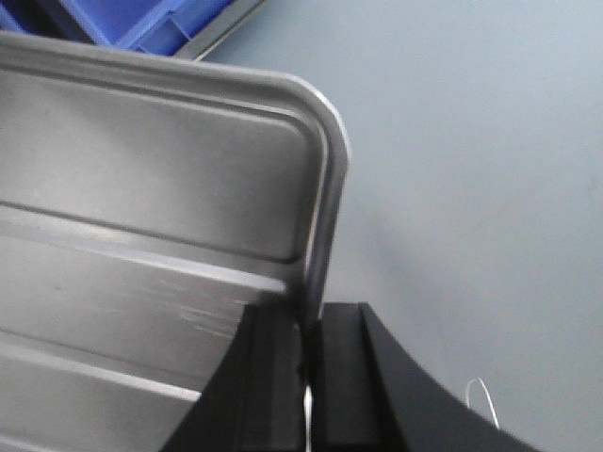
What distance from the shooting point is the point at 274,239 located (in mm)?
120

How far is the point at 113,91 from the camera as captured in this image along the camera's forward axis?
11.7 cm

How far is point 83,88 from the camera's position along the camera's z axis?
0.12 metres

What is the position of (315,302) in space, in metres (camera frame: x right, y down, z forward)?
(0.003, 0.022, 0.110)

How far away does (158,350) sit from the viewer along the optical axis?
0.14 metres

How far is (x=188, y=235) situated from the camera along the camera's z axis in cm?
12.7

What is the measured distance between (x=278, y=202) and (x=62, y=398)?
3.79 inches

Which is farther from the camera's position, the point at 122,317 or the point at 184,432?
the point at 122,317

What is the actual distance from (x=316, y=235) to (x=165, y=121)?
4.7cm

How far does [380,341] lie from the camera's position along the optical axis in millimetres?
91

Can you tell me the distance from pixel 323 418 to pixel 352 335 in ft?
0.07

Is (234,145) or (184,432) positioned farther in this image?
(234,145)

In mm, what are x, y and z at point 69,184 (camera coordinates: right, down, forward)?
(-65, -7, 130)

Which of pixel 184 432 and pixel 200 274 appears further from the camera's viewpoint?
pixel 200 274

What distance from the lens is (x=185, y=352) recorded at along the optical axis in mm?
136

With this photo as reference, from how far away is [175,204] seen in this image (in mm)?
124

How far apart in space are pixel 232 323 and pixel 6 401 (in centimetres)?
9.2

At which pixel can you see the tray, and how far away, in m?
[142, 217], 0.129 m
